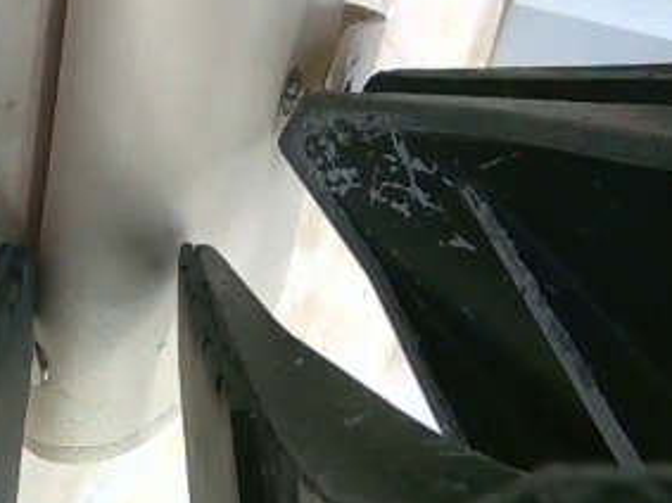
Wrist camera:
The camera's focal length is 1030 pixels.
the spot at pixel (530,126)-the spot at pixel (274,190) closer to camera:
The spot at pixel (530,126).
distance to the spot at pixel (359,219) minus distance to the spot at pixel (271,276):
-0.044 metres.
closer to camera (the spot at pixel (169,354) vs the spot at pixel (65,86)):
The spot at pixel (65,86).
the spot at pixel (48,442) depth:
0.165 metres.
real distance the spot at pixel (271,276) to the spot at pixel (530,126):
0.080 metres.
